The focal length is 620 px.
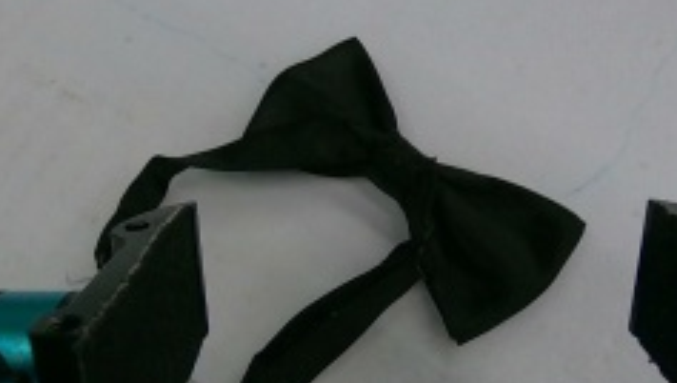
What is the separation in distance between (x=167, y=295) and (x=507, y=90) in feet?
0.467

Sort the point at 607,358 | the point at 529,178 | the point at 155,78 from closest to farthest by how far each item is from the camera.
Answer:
1. the point at 607,358
2. the point at 529,178
3. the point at 155,78

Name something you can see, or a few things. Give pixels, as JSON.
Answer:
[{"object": "bow tie", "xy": [421, 198]}]

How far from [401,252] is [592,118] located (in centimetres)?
7.6

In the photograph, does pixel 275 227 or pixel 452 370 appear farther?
pixel 275 227

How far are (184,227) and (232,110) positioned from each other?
10.8cm

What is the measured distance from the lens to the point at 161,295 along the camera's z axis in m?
0.088

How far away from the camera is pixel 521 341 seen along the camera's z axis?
0.553 ft

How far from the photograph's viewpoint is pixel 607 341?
0.547 ft

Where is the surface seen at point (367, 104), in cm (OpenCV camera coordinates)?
(0.9, -2.6, 18.7)

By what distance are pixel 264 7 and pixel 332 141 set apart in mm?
68

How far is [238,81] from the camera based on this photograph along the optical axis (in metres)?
0.208

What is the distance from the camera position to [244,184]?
19.4 cm

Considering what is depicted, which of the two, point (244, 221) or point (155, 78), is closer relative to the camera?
point (244, 221)

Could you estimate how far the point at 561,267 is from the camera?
16.7 centimetres

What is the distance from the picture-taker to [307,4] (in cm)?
21.8

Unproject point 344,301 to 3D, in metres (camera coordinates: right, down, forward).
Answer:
(0.002, 0.029, 0.163)

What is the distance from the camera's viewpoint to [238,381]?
17.1cm
